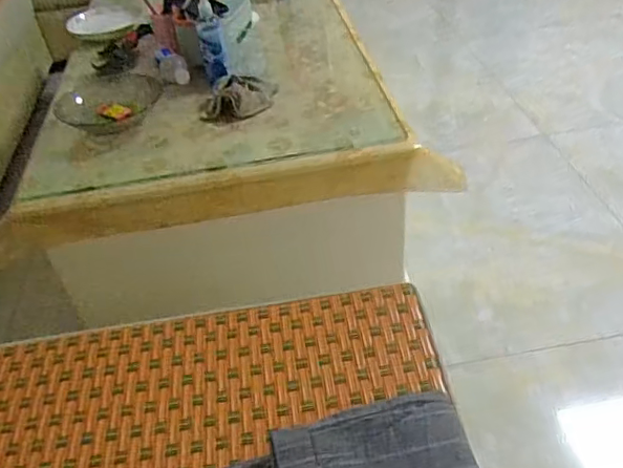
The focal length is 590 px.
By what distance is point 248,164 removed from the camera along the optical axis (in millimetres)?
1075

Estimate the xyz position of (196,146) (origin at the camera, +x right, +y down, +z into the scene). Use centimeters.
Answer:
(-23.2, -17.7, 118.8)

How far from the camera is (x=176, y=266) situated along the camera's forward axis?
4.383 feet

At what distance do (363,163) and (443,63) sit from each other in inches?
66.95

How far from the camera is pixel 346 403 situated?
28.55 inches

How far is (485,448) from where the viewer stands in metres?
1.166

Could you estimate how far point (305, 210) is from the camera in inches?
53.48

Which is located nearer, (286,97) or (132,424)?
(132,424)

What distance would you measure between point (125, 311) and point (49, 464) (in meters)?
0.622

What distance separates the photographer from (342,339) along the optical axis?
2.609 feet

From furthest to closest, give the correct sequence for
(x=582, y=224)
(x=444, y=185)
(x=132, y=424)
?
(x=582, y=224)
(x=444, y=185)
(x=132, y=424)

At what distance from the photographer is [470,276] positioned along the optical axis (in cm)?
152.3

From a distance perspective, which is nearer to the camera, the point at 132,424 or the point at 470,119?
the point at 132,424

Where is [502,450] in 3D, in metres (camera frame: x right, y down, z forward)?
(0.378, 0.428, 1.162)

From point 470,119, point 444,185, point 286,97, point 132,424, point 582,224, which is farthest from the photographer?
point 470,119

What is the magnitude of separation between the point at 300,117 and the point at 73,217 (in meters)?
0.489

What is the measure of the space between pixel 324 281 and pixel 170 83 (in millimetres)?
586

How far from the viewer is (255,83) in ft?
4.272

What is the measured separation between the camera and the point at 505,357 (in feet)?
4.360

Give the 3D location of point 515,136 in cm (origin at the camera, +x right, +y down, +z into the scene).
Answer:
(70.0, -33.3, 201.7)

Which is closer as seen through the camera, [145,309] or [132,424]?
[132,424]

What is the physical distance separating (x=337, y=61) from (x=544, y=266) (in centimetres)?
75.1

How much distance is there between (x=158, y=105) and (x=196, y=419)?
2.707ft
